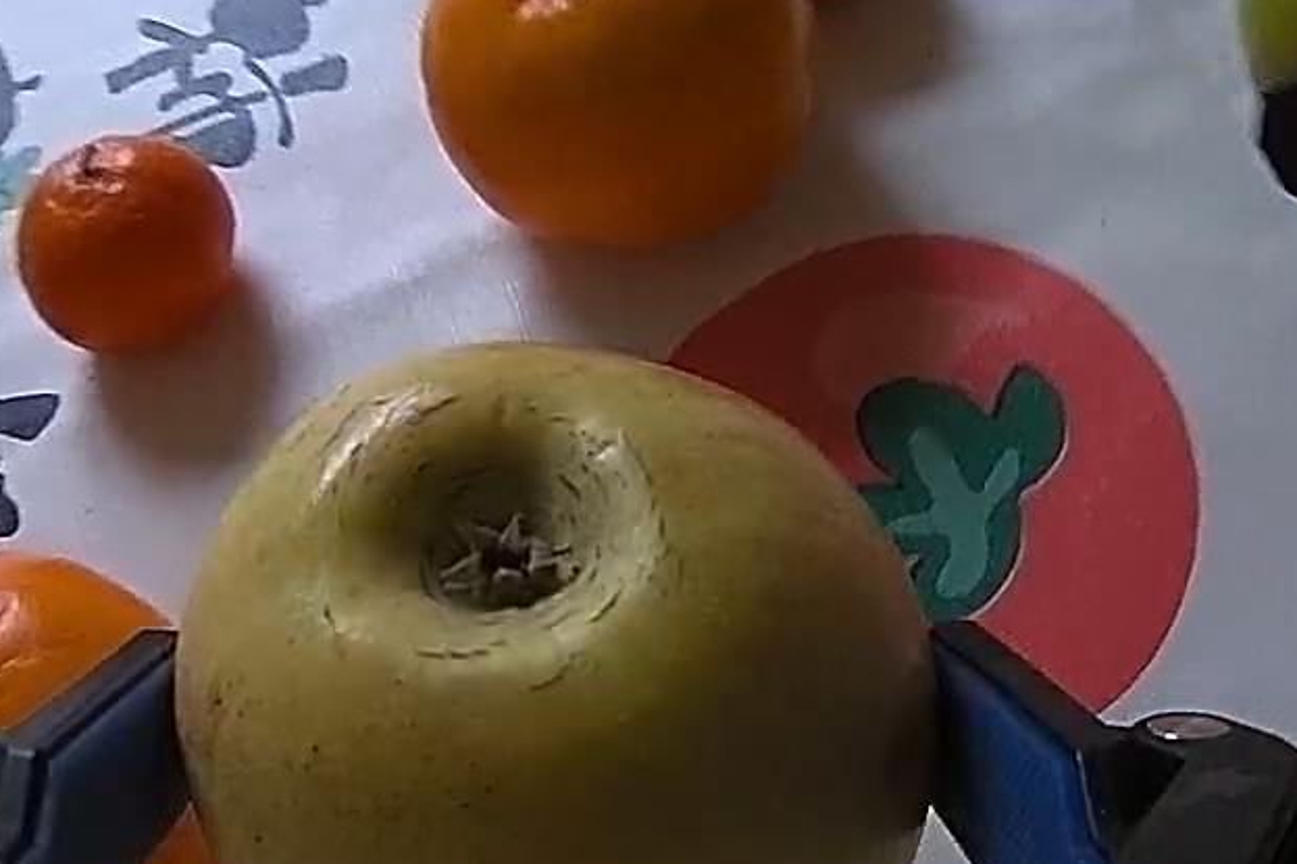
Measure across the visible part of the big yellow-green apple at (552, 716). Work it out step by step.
Real span ≈ 6.2 cm
Endpoints: (177, 716), (933, 716)
Span in pixels = 933 - 177 = 756 px
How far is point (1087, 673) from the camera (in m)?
0.19
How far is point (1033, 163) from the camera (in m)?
0.24
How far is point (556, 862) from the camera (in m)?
0.11
